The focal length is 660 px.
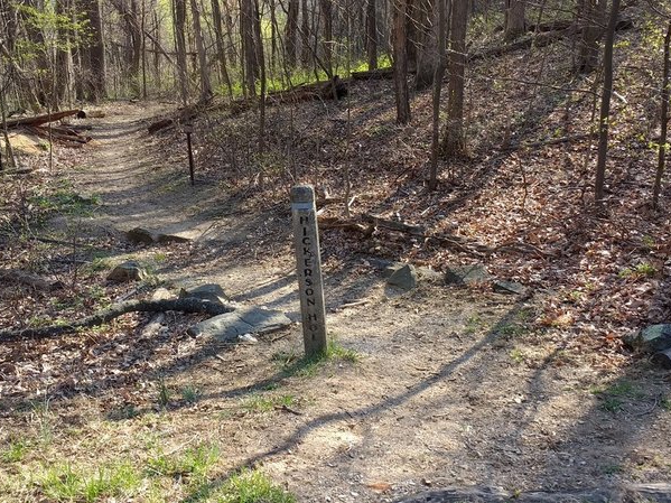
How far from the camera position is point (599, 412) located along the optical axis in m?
5.01

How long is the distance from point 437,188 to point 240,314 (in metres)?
5.72

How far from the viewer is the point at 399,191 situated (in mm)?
12088

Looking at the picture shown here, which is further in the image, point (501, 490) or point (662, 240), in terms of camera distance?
point (662, 240)

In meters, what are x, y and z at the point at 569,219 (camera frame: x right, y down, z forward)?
(3.38, -0.47, 9.44)

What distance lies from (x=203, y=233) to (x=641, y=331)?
7.77m

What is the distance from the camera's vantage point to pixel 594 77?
48.4ft

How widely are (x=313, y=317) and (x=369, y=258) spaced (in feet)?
11.8

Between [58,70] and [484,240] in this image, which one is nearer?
[484,240]

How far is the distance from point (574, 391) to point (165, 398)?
132 inches

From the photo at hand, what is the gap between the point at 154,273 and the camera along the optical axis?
31.2ft

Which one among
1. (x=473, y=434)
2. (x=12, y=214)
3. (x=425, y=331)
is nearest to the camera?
(x=473, y=434)

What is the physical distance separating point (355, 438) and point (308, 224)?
182 centimetres

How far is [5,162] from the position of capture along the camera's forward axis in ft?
55.8

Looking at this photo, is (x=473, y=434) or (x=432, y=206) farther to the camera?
(x=432, y=206)

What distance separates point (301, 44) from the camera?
23039mm

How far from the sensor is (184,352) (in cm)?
654

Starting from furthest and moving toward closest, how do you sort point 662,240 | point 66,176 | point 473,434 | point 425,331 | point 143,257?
point 66,176 → point 143,257 → point 662,240 → point 425,331 → point 473,434

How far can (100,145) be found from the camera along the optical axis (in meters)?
22.5

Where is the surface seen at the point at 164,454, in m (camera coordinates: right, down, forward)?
(-1.15, 1.36, 4.42)

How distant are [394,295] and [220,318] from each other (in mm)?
2161

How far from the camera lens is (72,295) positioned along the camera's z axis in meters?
8.62

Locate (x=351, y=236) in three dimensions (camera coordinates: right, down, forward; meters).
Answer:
(0.24, -0.22, 10.04)
